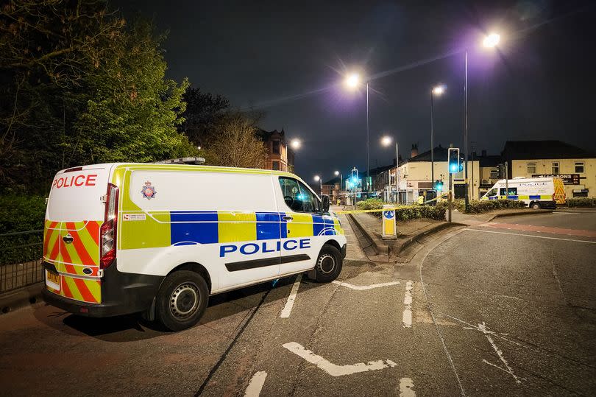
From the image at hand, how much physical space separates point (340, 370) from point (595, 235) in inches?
563

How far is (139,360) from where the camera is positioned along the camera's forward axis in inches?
125

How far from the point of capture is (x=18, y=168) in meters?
9.62

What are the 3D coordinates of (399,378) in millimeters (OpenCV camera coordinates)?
(922, 1625, 2789)

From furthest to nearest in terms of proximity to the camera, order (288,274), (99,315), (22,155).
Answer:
(22,155), (288,274), (99,315)

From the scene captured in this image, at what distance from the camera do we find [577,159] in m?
47.1

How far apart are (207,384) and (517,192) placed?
34723mm

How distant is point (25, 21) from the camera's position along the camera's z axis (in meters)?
6.54

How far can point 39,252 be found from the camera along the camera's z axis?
7.18 m

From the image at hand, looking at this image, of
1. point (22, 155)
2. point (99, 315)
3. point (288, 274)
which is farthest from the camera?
point (22, 155)

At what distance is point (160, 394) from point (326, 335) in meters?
1.85

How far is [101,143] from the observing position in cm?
1052

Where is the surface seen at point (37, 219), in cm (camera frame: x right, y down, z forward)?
(-618, 51, 732)

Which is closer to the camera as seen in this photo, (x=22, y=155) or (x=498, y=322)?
(x=498, y=322)

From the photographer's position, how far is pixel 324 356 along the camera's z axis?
3.19 m

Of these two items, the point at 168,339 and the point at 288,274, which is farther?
the point at 288,274

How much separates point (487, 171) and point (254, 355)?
63.2 m

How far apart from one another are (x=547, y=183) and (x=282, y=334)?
3338 cm

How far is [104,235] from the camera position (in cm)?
337

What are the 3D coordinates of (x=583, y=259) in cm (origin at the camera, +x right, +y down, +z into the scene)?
(721, 154, 777)

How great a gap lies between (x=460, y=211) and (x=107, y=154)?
75.3 feet

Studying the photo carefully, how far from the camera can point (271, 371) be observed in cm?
292

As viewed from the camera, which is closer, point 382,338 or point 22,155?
point 382,338
